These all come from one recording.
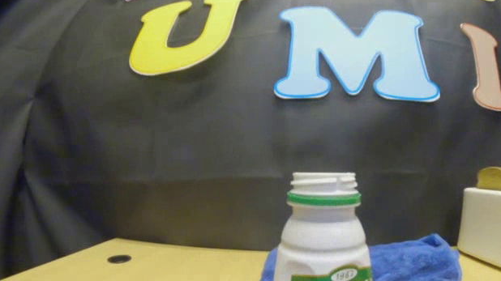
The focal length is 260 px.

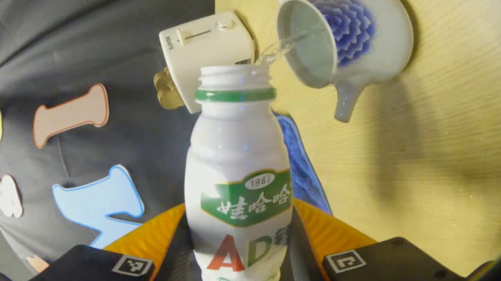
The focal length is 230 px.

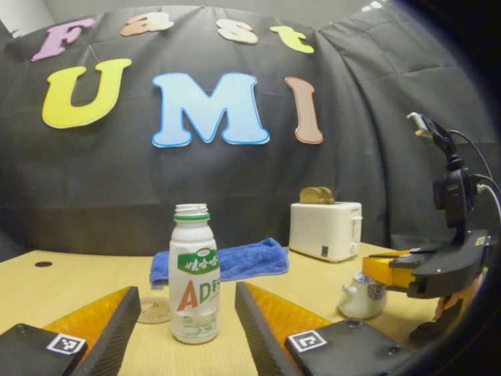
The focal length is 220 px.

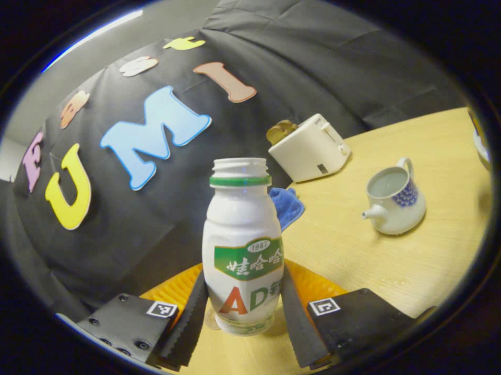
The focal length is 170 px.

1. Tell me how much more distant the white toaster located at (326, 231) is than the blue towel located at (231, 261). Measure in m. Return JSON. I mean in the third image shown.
{"result_m": 0.072}
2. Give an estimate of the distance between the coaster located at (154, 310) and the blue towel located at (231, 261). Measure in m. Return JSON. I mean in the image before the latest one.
{"result_m": 0.234}
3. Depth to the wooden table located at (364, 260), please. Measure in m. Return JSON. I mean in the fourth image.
{"result_m": 0.156}
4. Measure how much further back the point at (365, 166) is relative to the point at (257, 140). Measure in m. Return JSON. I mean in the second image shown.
{"result_m": 0.145}
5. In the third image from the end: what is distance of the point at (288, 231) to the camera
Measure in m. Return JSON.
{"result_m": 0.116}
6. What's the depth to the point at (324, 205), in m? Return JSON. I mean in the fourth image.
{"result_m": 0.353}
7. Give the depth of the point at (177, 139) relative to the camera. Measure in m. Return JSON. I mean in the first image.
{"result_m": 0.612}
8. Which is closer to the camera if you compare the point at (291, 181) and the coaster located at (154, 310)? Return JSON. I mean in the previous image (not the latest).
{"result": "coaster located at (154, 310)"}
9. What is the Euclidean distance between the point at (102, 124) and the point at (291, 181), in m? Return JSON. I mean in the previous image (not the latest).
{"result_m": 0.674}
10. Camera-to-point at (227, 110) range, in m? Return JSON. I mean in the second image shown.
{"result_m": 0.090}
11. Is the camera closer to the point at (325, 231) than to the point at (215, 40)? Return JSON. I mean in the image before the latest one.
{"result": true}
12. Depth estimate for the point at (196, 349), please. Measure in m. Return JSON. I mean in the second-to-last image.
{"result_m": 0.188}
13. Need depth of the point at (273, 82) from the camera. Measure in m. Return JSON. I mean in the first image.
{"result_m": 0.579}
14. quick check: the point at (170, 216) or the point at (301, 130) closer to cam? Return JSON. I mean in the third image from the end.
{"result": "point at (170, 216)"}
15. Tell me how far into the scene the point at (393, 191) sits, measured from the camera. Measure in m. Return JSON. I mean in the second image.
{"result_m": 0.196}
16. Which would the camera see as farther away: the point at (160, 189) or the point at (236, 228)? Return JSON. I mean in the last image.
{"result": "point at (160, 189)"}
